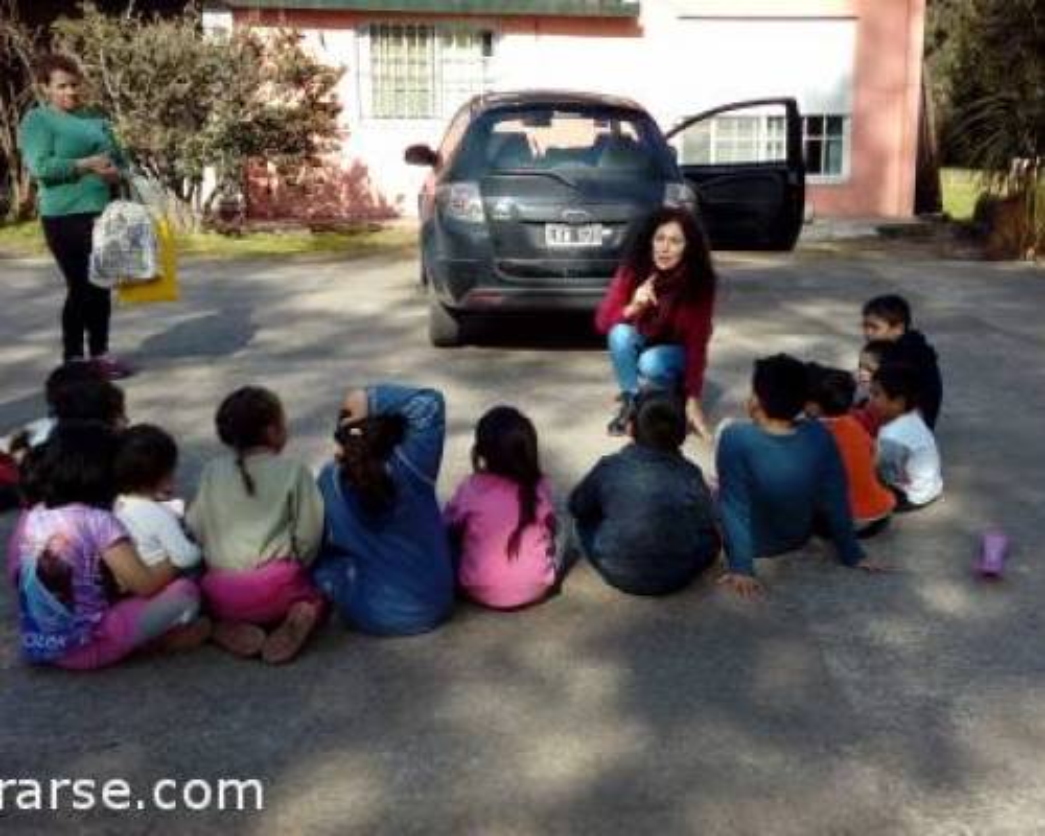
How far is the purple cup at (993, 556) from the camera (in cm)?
498.2
